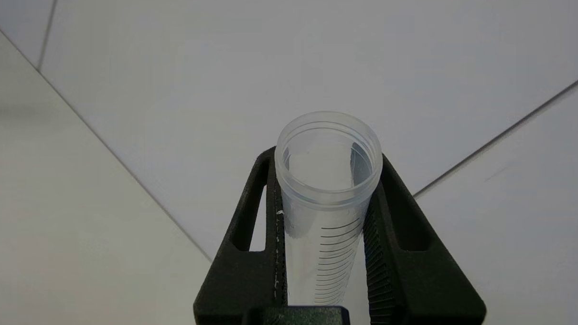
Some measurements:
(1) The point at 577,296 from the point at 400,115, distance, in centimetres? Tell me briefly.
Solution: Roughly 18.6 cm in a straight line.
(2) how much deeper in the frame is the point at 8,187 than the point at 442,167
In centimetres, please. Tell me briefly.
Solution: About 6.5 cm.
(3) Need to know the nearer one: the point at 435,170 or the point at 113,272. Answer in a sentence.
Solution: It looks like the point at 435,170 is nearer.
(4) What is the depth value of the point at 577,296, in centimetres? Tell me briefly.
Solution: 22.1 cm from the camera.
